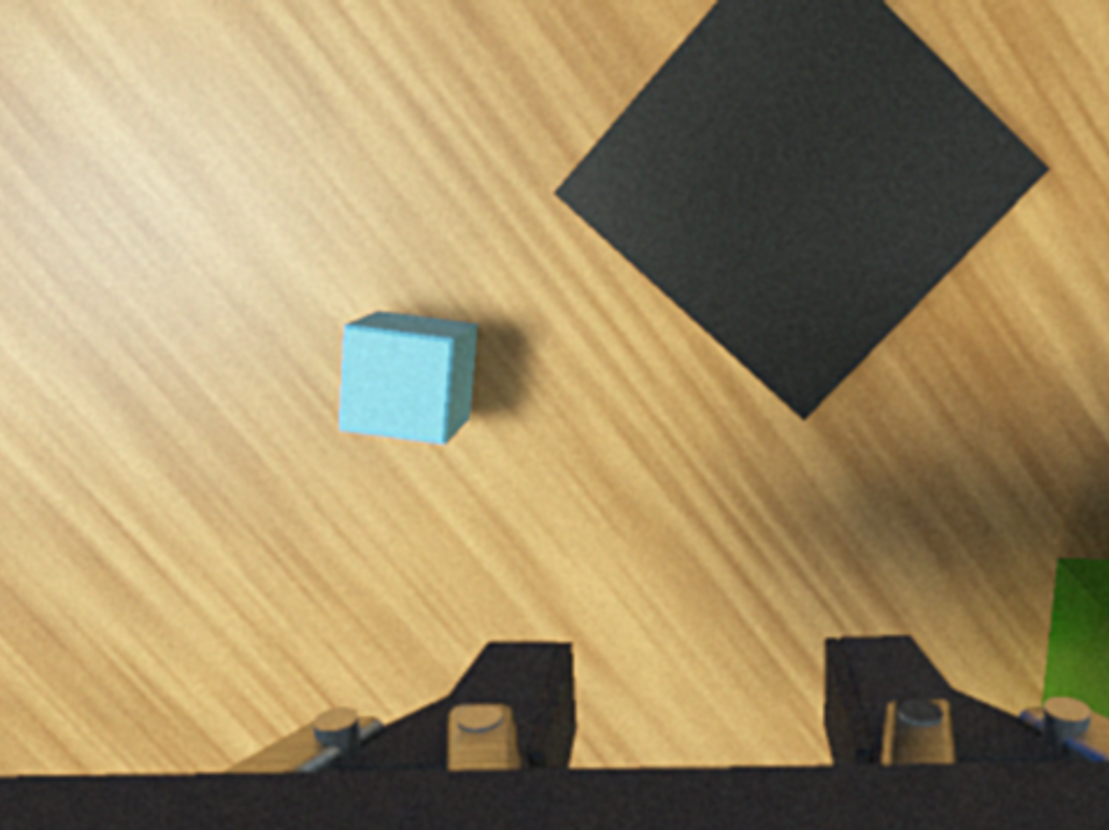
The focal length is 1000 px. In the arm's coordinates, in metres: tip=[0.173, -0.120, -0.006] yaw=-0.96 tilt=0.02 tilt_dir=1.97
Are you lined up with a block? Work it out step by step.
Block: pixel (408, 377)
Where the gripper would land: (703, 514)
Gap right in the image: about -0.049 m
Gap up in the image: about 0.031 m
Image right, in the arm's axes = (cos(yaw), sin(yaw)) = (cos(-0.96), sin(-0.96)) = (0.574, -0.819)
Image up, in the arm's axes = (-sin(yaw), cos(yaw)) = (0.819, 0.574)
Move = gap right * image right + gap up * image up = -0.049 * (0.574, -0.819) + 0.031 * (0.819, 0.574) = (-0.003, 0.058) m
New position = tip + move = (0.173, -0.120) + (-0.003, 0.058) = (0.170, -0.062) m
Distance to move = sqrt((-0.003)^2 + 0.058^2) = 0.058 m
Lined up (within 0.02 m)? 0.058 >= 0.02, so no
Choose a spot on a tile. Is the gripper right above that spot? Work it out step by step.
Tile: pixel (800, 182)
Where the gripper would land: (703, 514)
Gap right in the image: about 0.019 m
Gap up in the image: about 0.061 m
Image right, in the arm's axes = (cos(yaw), sin(yaw)) = (cos(-0.96), sin(-0.96)) = (0.574, -0.819)
Image up, in the arm's axes = (-sin(yaw), cos(yaw)) = (0.819, 0.574)
Move = gap right * image right + gap up * image up = 0.019 * (0.574, -0.819) + 0.061 * (0.819, 0.574) = (0.061, 0.019) m
New position = tip + move = (0.173, -0.120) + (0.061, 0.019) = (0.234, -0.101) m
Distance to move = sqrt(0.061^2 + 0.019^2) = 0.064 m
Lined up (within 0.02 m)? 0.064 >= 0.02, so no
